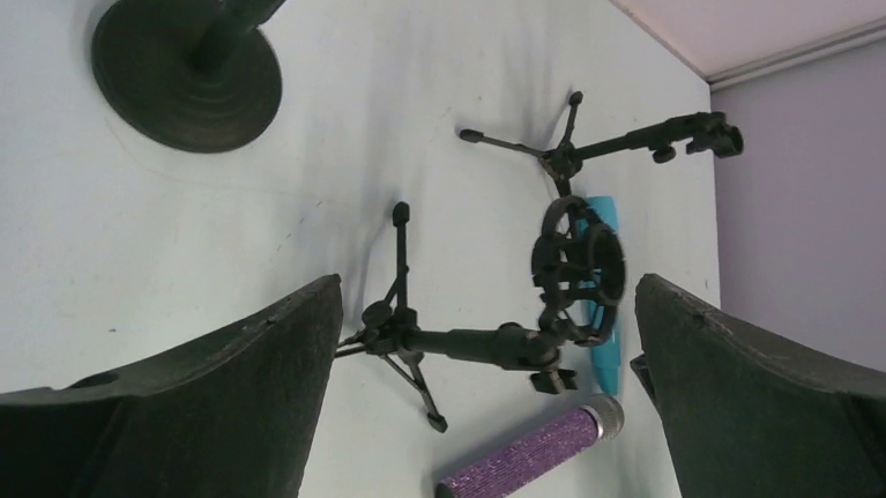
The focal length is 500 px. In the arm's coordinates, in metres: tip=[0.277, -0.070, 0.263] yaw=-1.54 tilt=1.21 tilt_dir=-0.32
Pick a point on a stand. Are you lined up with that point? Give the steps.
Stand: pixel (184, 59)
Going straight down, the gripper lands at: (239, 306)
Gap right in the image: about -0.053 m
Gap up in the image: about 0.154 m
Image right, in the arm's axes = (cos(yaw), sin(yaw)) = (cos(-1.54), sin(-1.54)) = (0.031, -1.000)
Image up, in the arm's axes = (-sin(yaw), cos(yaw)) = (1.000, 0.031)
Move = gap right * image right + gap up * image up = -0.053 * (0.031, -1.000) + 0.154 * (1.000, 0.031) = (0.152, 0.058) m
New position = tip + move = (0.277, -0.070) + (0.152, 0.058) = (0.429, -0.012) m
Distance to move = sqrt(0.152^2 + 0.058^2) = 0.163 m
Lined up (within 0.02 m)? 0.163 >= 0.02, so no
